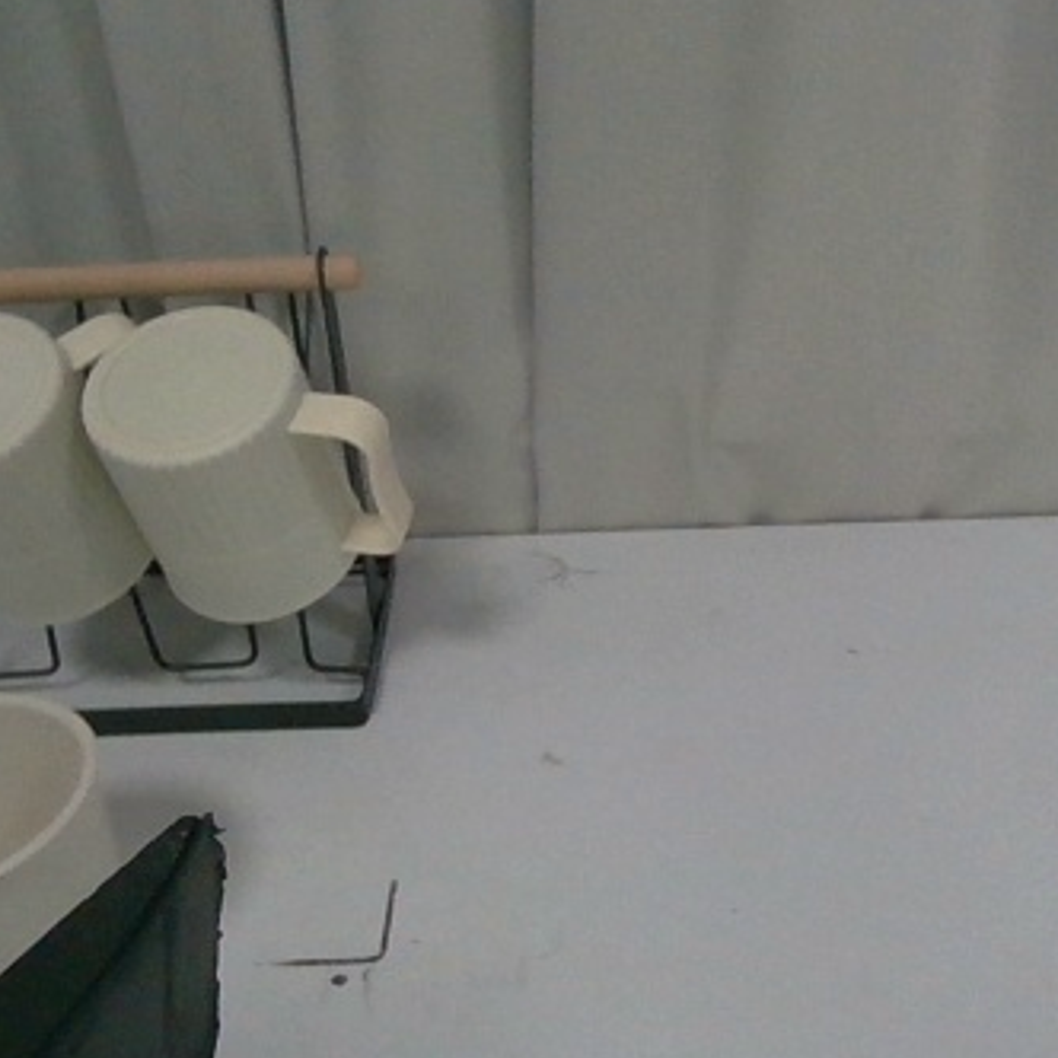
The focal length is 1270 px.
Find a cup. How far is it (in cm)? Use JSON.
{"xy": [218, 444], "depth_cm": 41.9}
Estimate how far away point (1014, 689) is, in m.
0.531
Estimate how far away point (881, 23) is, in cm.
49.3
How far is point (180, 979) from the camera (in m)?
0.089
